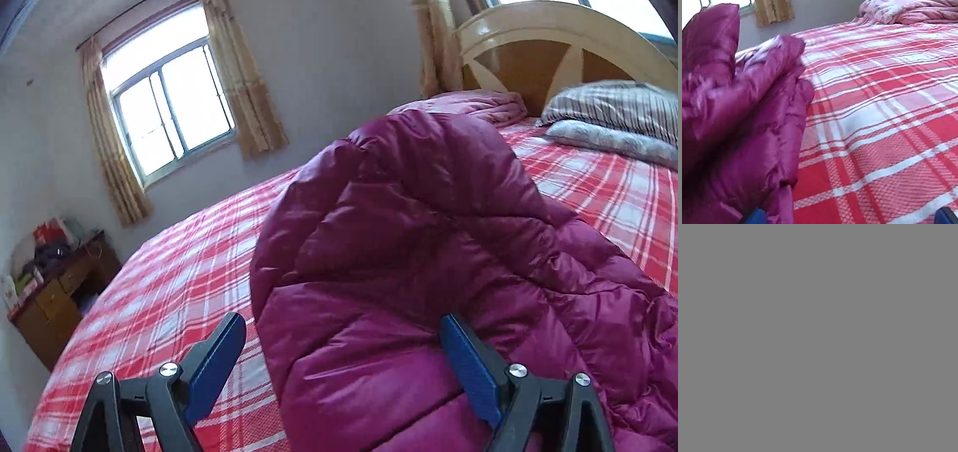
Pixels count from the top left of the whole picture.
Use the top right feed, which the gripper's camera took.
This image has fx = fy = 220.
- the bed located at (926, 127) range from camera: 17 cm.
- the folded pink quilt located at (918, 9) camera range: 79 cm.
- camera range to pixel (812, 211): 12 cm.
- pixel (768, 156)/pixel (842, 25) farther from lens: Pixel (842, 25).
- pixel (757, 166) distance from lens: 12 cm.
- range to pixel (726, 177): 12 cm.
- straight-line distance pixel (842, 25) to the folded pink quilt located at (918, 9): 35 cm.
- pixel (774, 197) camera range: 11 cm.
